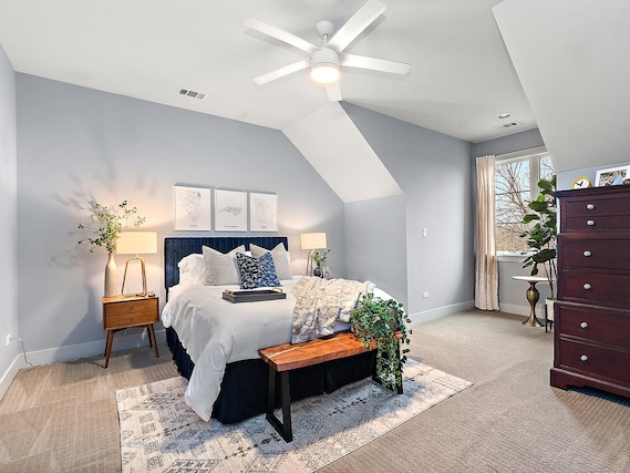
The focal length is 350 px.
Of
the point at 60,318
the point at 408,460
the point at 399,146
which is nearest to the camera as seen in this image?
the point at 408,460

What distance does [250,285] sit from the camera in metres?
3.55

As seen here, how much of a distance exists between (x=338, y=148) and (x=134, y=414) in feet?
12.1

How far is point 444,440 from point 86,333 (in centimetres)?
359

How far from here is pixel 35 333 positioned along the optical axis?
11.5ft

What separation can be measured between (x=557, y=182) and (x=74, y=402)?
178 inches

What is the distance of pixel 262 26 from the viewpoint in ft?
7.33

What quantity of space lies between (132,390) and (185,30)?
2.87 m

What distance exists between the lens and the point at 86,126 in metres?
3.77

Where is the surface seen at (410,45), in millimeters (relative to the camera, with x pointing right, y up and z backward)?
(786, 1566, -2826)

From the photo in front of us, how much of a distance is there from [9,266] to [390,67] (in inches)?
143

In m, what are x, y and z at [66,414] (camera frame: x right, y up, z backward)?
(-1.74, -1.25, -2.52)

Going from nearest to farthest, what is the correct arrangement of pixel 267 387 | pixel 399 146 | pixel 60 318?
pixel 267 387 < pixel 60 318 < pixel 399 146

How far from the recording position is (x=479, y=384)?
2.83 m

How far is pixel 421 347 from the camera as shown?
3811 millimetres

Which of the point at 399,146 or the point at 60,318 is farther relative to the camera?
the point at 399,146

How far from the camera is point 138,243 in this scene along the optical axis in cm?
365

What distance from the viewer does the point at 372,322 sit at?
7.87 feet

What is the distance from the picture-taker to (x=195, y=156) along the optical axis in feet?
14.4

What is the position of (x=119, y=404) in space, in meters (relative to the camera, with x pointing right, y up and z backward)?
(-1.44, -1.24, -2.63)

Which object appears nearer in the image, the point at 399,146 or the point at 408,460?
the point at 408,460

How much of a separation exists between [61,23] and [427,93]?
3.33 m

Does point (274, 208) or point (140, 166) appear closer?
point (140, 166)
